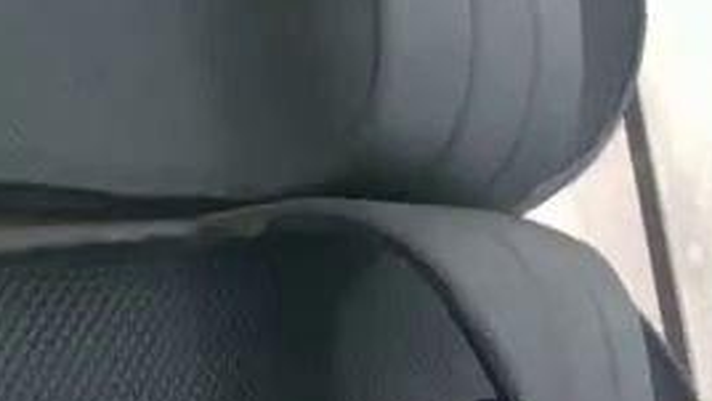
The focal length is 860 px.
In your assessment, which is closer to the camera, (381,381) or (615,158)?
(381,381)

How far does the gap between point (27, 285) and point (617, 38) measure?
137 mm

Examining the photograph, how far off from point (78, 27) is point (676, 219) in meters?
1.95

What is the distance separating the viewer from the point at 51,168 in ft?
0.42

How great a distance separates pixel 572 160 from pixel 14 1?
10.3cm

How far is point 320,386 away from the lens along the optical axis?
0.14 metres

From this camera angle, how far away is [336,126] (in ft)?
0.45

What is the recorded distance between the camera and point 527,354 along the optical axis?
96mm

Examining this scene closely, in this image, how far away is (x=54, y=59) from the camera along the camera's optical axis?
0.431 feet

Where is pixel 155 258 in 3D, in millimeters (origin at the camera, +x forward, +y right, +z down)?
(129, -29, 9)

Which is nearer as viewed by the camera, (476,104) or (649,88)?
(476,104)

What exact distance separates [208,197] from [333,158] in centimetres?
2.0

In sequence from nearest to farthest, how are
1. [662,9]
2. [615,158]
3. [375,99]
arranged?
1. [375,99]
2. [615,158]
3. [662,9]

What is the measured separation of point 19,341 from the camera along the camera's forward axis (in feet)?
0.38

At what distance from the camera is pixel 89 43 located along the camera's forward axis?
0.443 feet

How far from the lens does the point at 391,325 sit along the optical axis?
14.7cm

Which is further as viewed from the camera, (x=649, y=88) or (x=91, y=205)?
(x=649, y=88)

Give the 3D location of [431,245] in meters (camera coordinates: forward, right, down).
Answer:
(0.103, 0.009, 0.006)

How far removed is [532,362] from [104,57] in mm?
80

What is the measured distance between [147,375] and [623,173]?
182.9 cm

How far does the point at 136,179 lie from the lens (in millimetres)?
133

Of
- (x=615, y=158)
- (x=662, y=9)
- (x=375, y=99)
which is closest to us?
(x=375, y=99)

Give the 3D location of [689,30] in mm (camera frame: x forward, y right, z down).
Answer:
(2131, 841, -427)
